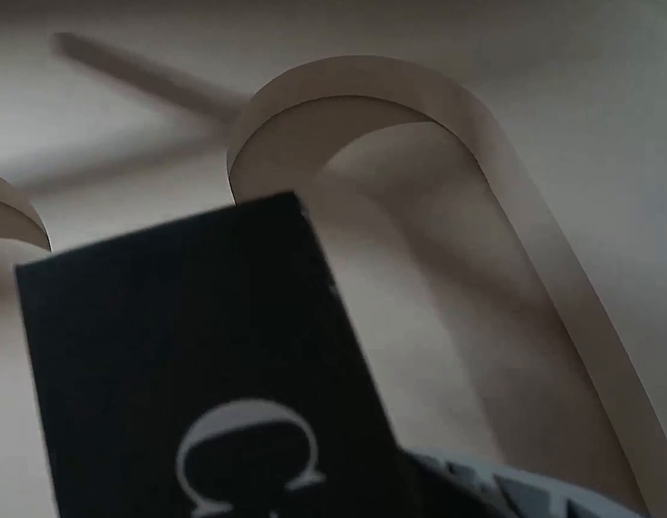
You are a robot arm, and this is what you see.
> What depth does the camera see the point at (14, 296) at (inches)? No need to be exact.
59
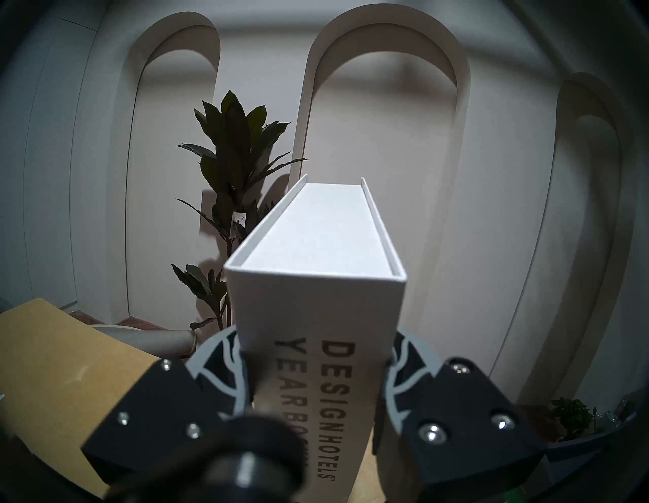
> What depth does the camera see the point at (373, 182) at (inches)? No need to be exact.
53
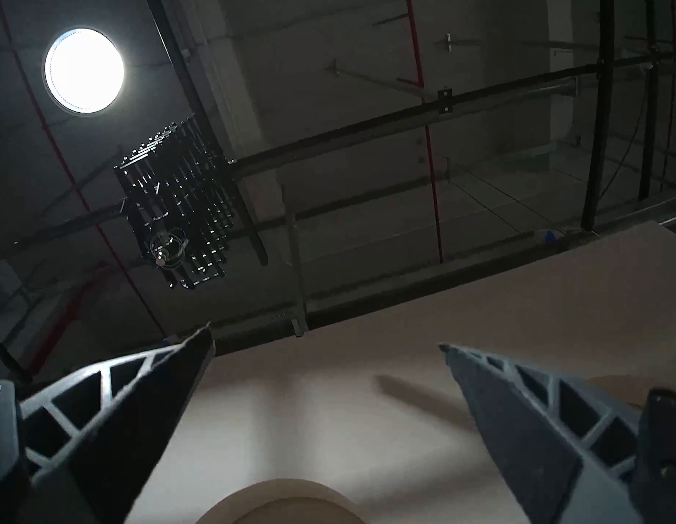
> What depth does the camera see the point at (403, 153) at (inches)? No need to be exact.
136
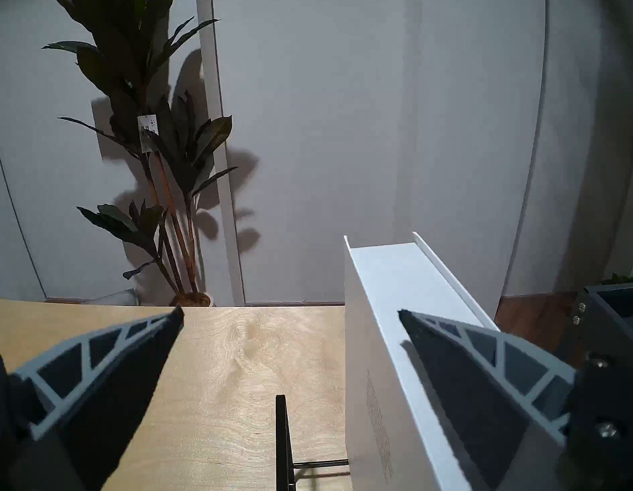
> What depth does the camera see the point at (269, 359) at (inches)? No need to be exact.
18
